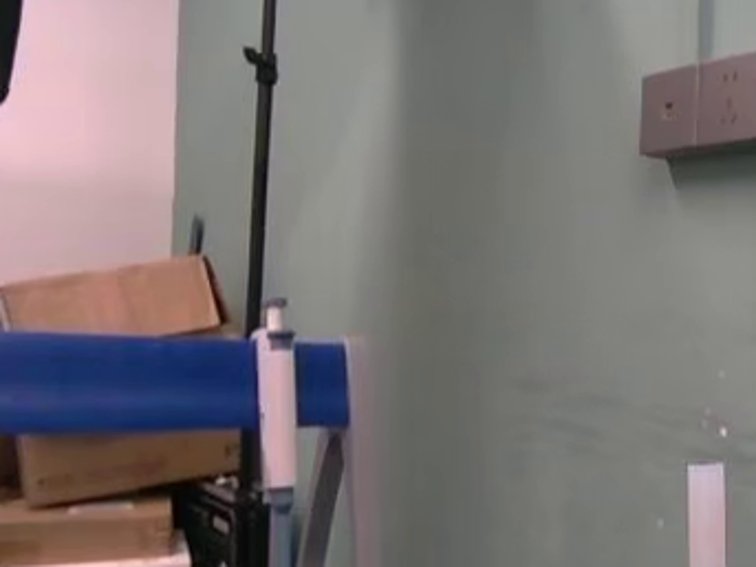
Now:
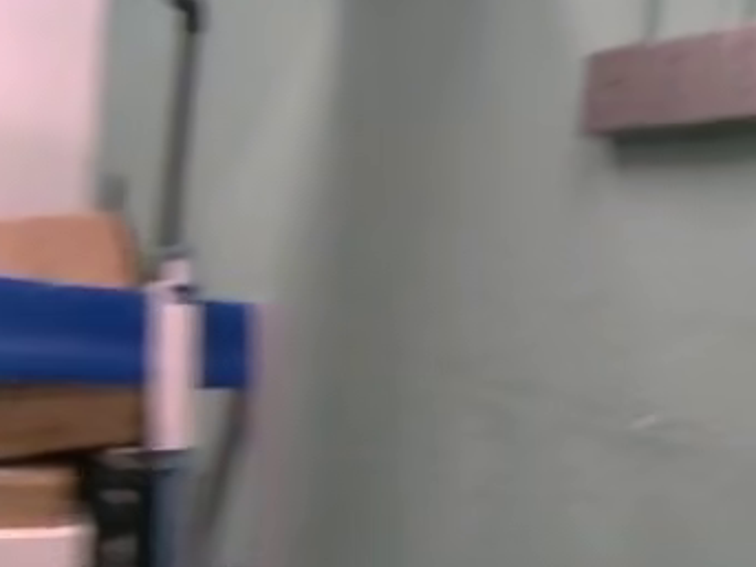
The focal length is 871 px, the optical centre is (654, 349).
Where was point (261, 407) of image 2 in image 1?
[353, 440]
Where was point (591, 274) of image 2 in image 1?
[659, 293]
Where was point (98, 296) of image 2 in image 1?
[205, 349]
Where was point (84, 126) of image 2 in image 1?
[164, 176]
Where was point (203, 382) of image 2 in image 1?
[299, 420]
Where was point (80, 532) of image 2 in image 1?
[182, 561]
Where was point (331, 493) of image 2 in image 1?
[418, 516]
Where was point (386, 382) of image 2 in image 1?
[465, 407]
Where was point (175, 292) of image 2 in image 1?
[271, 339]
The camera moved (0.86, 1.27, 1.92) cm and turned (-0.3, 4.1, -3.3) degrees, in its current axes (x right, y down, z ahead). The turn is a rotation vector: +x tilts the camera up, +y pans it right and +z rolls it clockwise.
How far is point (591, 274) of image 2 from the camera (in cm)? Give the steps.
In image 1: (659, 293)
Lens distortion: small
Corrected for the turn = (659, 293) rotated by (0.3, -4.1, 3.3) degrees = (600, 287)
Parallax in y = 287 − 274 = 13 px
Pixels from centre = 287 − 349 = -62 px
Depth = (focal length × move down − pixels from centre × move ahead) / parallax = (871 × 1.27 − (-62) × 1.92) / 13 = (1106.17 − (-119.04)) / 13 = 1225.21 / 13 = 94.2 cm
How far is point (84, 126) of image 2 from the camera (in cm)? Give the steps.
In image 1: (164, 176)
Lens distortion: small
Corrected for the turn = (164, 176) rotated by (0.3, -4.1, 3.3) degrees = (89, 132)
Parallax in y = 132 − 126 = 6 px, too small to triangulate
Depth by eye ≈ 226.6 cm
